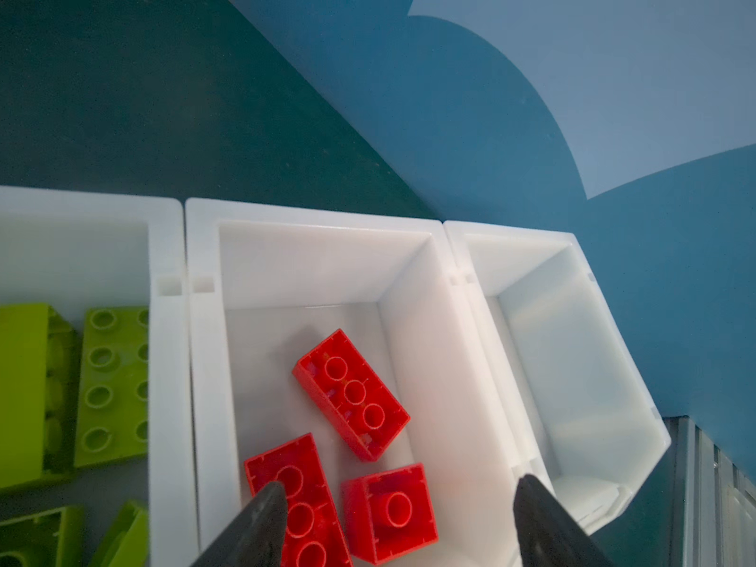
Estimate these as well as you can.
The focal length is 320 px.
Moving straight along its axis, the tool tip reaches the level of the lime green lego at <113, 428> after 33 mm.
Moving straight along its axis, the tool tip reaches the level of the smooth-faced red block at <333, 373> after 77 mm.
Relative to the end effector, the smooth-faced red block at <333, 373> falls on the left.
